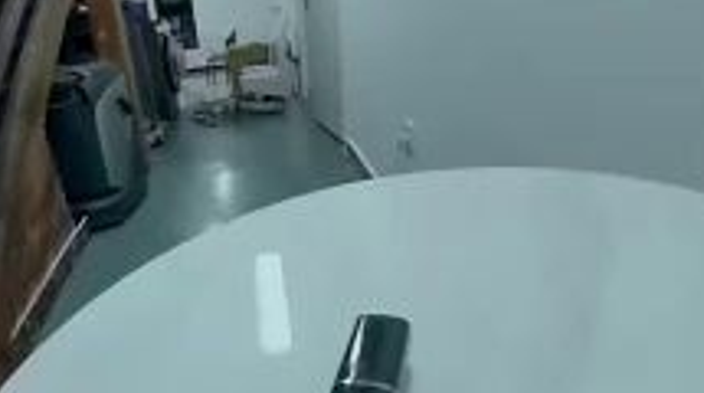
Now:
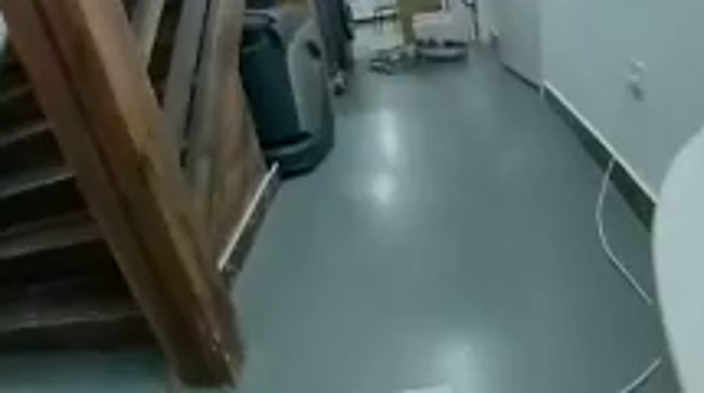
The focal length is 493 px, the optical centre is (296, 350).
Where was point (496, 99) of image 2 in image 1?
[309, 152]
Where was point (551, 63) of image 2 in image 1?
[351, 120]
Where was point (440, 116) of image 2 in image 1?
[255, 168]
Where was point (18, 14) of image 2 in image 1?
out of view
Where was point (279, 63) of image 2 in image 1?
[88, 120]
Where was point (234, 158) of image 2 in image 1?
[37, 214]
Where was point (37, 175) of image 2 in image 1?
out of view
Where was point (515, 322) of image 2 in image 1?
hidden
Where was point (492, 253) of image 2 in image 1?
hidden
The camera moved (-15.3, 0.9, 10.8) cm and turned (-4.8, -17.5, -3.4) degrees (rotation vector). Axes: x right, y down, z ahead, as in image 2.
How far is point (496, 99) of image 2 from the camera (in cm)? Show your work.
Same point in image 1: (309, 152)
Lens distortion: too large to triangulate
Depth ≈ 253.8 cm
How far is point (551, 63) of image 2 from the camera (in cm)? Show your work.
Same point in image 1: (351, 120)
Lens distortion: too large to triangulate
Depth ≈ 211.6 cm
